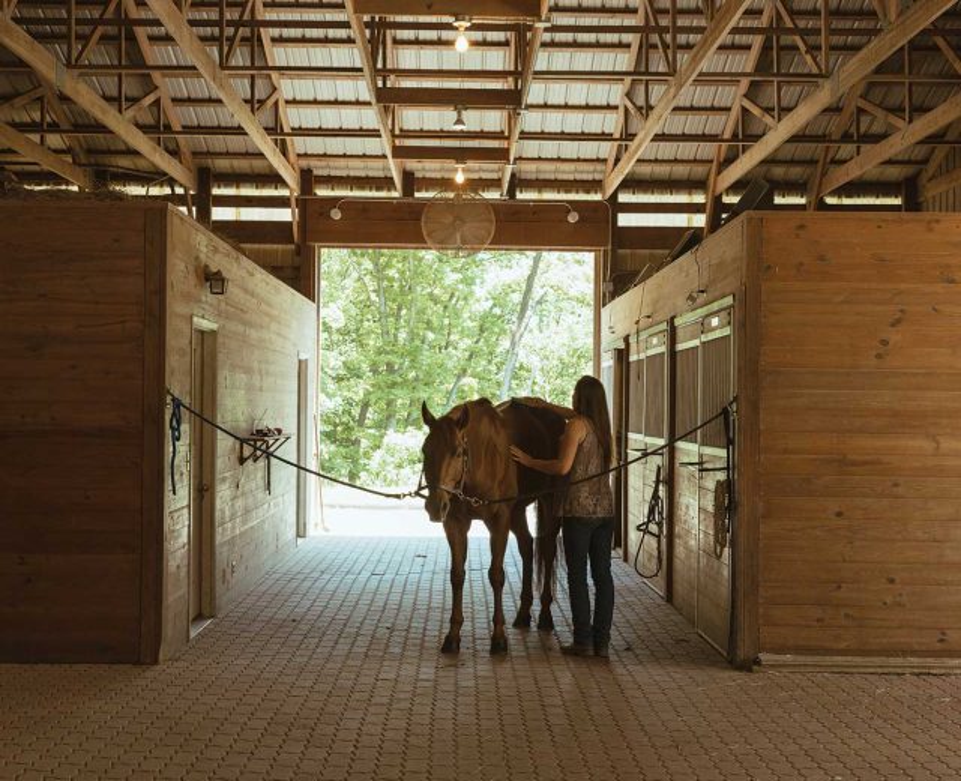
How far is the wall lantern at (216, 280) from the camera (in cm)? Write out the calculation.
Edge pixels: (216, 269), (216, 295)
Actual span ≈ 16.1 cm
Apparent span = 295 - 269 = 26 px
Focal length ≈ 1080 px
Depth = focal length * actual span / apparent span = 1080 * 16.1 / 26 = 668.8 cm
